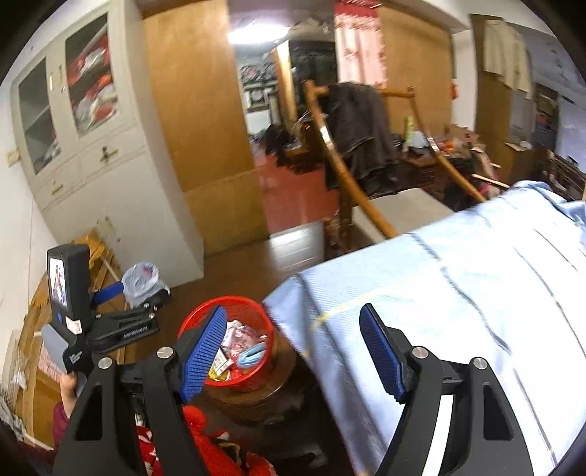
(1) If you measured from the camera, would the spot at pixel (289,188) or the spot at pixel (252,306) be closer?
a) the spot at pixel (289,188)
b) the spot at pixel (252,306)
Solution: b
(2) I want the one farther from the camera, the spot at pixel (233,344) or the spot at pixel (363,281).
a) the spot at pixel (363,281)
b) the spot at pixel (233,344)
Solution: b
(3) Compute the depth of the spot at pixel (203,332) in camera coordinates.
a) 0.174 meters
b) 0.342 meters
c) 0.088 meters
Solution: c
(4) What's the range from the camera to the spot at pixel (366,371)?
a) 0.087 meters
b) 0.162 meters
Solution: b
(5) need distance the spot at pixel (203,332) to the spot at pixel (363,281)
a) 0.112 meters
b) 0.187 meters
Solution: b
